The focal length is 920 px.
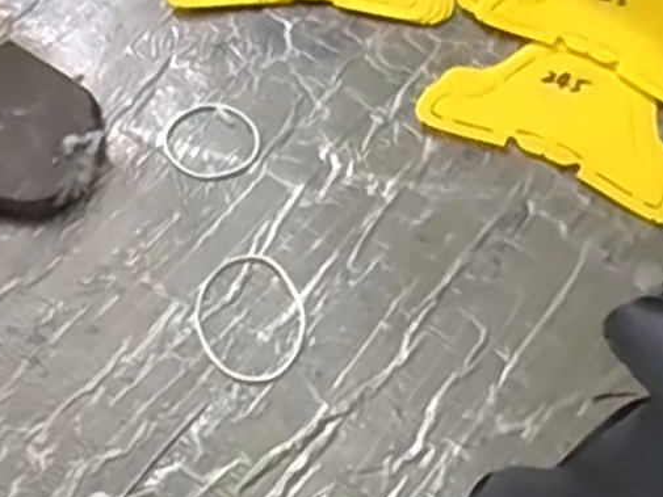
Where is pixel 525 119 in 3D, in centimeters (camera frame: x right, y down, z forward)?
(9.4, -6.2, 44.6)

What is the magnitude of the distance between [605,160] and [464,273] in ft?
0.29

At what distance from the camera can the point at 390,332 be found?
39.9 cm

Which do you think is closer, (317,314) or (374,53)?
(317,314)

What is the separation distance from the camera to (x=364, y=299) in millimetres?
406

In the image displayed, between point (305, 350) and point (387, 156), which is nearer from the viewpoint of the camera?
point (305, 350)

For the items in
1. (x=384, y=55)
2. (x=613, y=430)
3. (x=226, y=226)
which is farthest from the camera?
(x=384, y=55)

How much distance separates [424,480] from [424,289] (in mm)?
83

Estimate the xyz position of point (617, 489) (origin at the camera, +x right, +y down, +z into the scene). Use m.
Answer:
(0.108, 0.091, 0.360)

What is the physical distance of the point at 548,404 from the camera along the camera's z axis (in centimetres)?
38.4

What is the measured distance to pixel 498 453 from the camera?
1.229 ft

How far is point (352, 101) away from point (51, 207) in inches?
6.08

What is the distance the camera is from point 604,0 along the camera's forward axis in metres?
0.48

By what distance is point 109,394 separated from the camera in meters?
0.39

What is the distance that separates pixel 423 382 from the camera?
0.39m

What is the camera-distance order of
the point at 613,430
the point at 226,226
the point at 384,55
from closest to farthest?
1. the point at 613,430
2. the point at 226,226
3. the point at 384,55

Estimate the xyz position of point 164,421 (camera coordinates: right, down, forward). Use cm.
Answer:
(-6.9, 7.1, 38.0)

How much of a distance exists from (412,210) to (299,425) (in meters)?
0.11

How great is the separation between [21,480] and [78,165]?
0.14 meters

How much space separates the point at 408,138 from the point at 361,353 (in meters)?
0.11

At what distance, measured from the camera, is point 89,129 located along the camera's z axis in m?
0.43

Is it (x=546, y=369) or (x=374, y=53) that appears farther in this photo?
(x=374, y=53)

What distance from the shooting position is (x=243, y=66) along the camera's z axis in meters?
0.47
